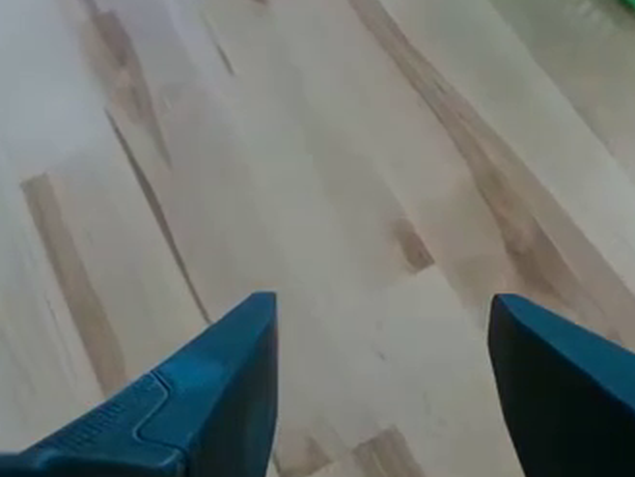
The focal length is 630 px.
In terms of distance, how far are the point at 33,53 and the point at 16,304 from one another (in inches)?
4.55

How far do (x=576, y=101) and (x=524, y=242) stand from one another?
70 millimetres

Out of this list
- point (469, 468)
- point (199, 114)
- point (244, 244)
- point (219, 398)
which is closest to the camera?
point (219, 398)

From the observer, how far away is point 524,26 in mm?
277

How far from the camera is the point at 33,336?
0.239 m

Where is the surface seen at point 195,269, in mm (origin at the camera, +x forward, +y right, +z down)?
(245, -47, 12)

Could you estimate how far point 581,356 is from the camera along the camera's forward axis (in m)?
0.080

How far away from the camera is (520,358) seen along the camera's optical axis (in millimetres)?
93

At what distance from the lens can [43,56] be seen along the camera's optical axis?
0.282 meters

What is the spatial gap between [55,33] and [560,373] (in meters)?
0.277

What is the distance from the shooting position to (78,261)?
0.248 meters

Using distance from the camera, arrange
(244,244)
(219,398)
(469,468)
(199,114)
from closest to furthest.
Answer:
(219,398)
(469,468)
(244,244)
(199,114)

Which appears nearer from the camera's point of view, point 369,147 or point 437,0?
point 369,147

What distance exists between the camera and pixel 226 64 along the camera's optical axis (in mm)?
276

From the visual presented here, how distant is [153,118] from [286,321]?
105 mm

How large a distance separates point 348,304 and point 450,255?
0.144 feet

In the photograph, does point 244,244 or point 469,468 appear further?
point 244,244

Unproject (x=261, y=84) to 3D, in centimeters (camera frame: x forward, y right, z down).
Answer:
(27.2, -2.4, -6.7)

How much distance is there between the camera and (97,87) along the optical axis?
0.902 feet

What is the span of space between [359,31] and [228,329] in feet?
0.718

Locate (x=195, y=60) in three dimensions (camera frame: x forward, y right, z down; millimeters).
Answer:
(278, -53, -78)

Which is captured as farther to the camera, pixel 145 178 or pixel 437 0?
pixel 437 0

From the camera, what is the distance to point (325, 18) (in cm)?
28.3
